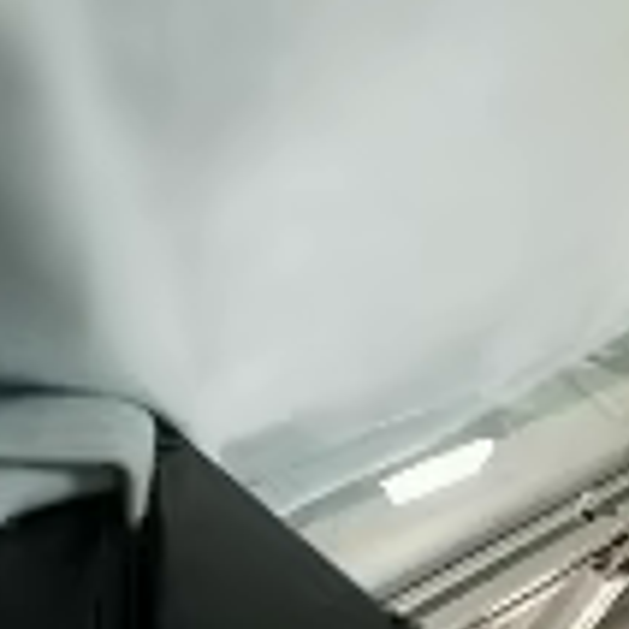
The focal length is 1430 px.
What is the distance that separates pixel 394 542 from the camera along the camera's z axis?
360 mm

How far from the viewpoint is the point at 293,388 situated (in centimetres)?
24.8

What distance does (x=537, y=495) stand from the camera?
42.0 centimetres

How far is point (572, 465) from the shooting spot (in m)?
0.42

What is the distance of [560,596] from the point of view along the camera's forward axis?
489mm

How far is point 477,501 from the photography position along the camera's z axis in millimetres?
385
